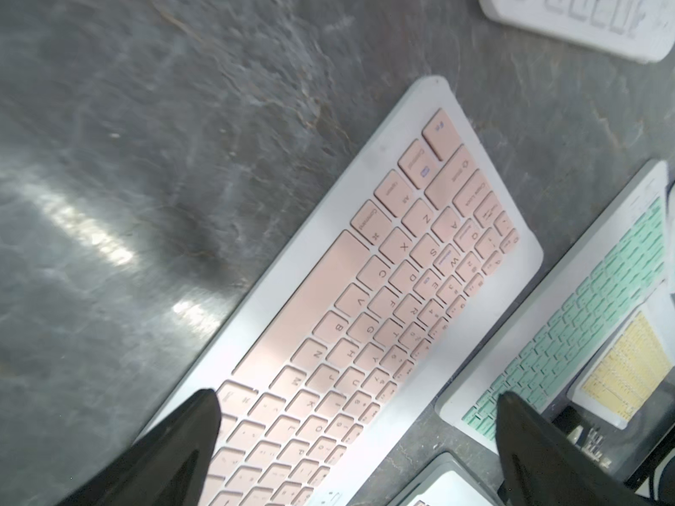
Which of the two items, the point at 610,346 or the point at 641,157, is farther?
the point at 610,346

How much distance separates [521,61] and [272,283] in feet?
0.51

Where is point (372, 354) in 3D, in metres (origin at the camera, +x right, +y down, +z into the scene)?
(0.021, 0.056, 0.167)

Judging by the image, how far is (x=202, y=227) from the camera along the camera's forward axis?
11.1 centimetres

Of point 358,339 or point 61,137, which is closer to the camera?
point 61,137

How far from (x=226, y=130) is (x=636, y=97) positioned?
24.5 cm

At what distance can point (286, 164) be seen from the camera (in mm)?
113

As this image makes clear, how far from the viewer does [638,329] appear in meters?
0.29

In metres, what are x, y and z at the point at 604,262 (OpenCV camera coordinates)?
(0.218, 0.008, 0.220)

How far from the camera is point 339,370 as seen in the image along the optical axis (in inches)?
6.43

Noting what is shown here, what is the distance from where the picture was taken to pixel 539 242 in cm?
18.6

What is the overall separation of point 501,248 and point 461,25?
0.12 metres

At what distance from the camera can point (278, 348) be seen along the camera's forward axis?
0.461ft

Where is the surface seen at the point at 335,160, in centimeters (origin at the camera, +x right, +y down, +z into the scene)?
(0.0, -3.6, 11.9)

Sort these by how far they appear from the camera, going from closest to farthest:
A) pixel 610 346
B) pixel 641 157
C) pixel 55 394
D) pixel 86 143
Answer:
pixel 86 143, pixel 55 394, pixel 641 157, pixel 610 346

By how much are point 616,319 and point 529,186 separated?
0.699 ft

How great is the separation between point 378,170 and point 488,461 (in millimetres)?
310

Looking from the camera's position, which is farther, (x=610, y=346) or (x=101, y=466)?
(x=610, y=346)

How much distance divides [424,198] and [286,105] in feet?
0.25

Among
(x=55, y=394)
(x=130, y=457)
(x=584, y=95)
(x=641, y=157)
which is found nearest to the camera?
(x=130, y=457)

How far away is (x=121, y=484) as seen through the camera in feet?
0.21

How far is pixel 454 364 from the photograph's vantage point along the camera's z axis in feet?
0.65

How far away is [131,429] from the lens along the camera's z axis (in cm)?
13.2
